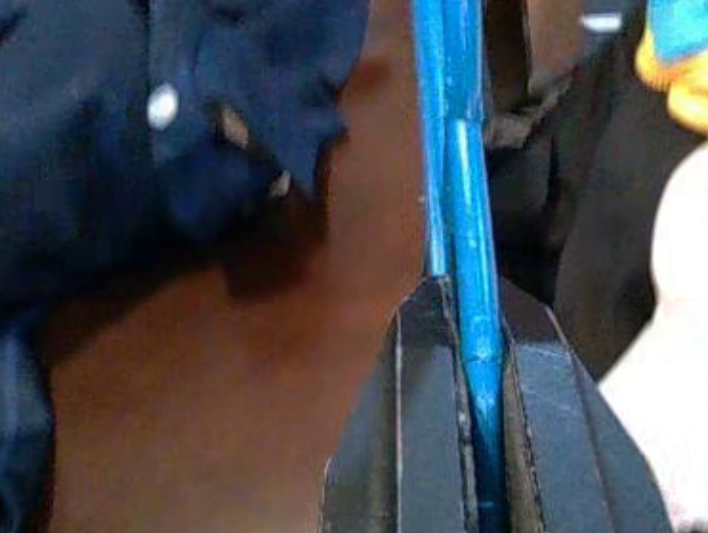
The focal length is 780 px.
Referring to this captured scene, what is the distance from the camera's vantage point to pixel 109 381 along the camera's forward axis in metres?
0.242

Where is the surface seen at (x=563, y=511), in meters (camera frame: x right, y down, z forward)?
(0.018, 0.021, 0.067)

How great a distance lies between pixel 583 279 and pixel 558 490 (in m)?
0.273

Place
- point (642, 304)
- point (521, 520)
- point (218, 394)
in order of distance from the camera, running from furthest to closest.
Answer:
point (642, 304)
point (218, 394)
point (521, 520)

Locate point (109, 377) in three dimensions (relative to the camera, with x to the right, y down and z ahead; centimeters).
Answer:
(-7.3, 3.3, 24.3)

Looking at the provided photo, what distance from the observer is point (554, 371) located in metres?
0.080

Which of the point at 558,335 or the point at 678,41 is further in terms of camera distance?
the point at 678,41

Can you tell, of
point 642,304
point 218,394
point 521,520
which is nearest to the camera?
point 521,520

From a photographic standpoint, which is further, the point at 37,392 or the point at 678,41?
the point at 678,41

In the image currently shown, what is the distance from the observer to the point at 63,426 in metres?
0.234

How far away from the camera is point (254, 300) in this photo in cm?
25.1

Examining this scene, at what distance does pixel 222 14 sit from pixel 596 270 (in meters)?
0.188

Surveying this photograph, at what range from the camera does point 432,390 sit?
0.078 meters

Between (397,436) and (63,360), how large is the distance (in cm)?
20.2

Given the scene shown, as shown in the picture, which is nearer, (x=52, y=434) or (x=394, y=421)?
(x=394, y=421)

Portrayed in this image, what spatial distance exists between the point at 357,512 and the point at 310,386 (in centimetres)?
15.8

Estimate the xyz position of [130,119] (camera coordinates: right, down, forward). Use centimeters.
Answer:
(-7.2, -4.8, 25.2)

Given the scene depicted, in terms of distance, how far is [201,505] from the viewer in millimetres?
210

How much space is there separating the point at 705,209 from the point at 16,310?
0.263m

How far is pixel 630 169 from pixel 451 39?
0.897ft

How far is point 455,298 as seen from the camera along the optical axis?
0.090m

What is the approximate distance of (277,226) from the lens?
0.271m

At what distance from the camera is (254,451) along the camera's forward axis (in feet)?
0.714
